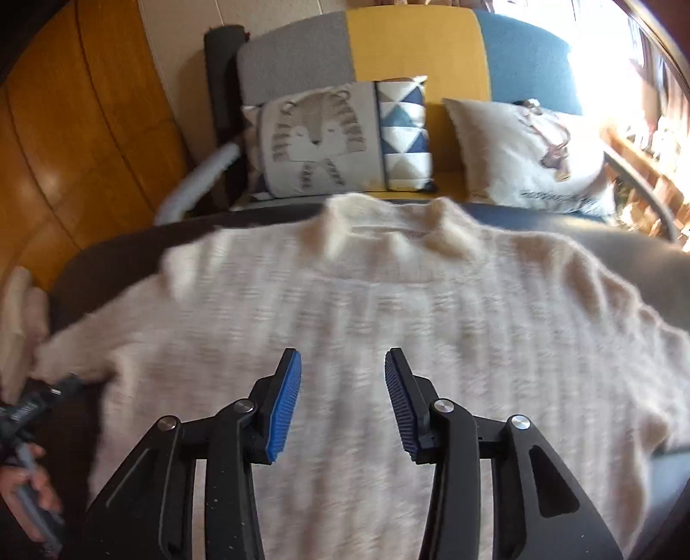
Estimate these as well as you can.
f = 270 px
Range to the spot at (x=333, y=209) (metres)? 0.23
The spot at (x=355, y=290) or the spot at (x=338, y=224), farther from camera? spot at (x=338, y=224)
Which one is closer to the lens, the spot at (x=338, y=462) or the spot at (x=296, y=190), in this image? spot at (x=338, y=462)
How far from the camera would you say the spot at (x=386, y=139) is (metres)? 0.56
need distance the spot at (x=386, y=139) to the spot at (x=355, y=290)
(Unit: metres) 0.52
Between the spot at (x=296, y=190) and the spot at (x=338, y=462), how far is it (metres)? 0.67
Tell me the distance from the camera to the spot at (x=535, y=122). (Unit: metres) 0.43
